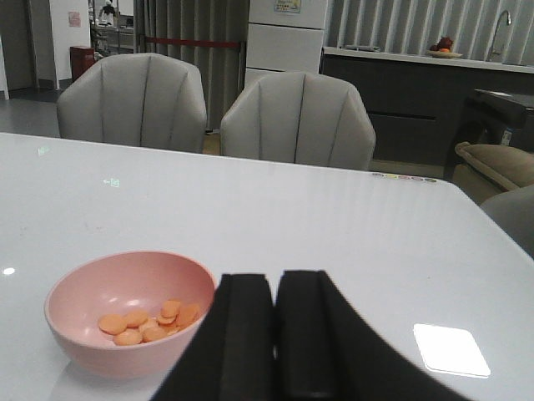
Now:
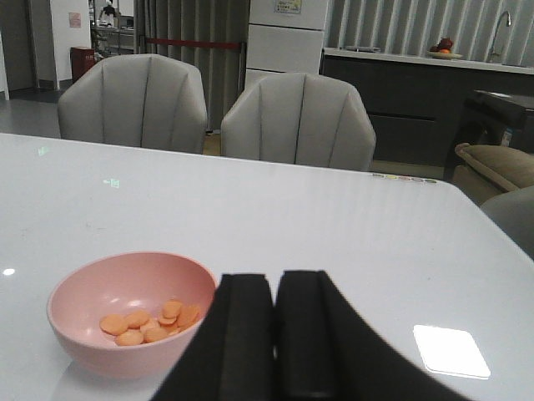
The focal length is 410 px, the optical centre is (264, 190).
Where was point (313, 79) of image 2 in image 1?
[313, 78]
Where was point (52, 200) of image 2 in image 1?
[51, 200]
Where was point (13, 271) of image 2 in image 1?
[13, 270]
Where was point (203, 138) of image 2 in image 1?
[202, 137]
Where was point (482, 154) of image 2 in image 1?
[482, 154]
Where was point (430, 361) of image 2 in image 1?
[429, 360]
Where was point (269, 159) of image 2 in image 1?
[268, 158]
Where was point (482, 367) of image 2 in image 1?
[482, 366]
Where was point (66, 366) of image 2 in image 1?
[64, 366]
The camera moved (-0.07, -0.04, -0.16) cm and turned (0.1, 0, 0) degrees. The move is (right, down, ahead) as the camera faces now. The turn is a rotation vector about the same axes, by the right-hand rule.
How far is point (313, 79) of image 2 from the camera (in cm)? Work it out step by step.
Same point in image 1: (313, 78)
Lens distortion: small
Corrected for the turn = (313, 78) rotated by (-0.1, 0, 0) degrees = (313, 79)
Parallax in x = 313 - 313 = 0 px, too small to triangulate
Depth ≈ 133.3 cm
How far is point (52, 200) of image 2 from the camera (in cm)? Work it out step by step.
Same point in image 1: (51, 200)
Lens distortion: small
Corrected for the turn = (51, 200) rotated by (-0.1, 0, 0) degrees = (51, 201)
Parallax in x = 51 - 52 = -1 px, too small to triangulate
Depth ≈ 63.4 cm
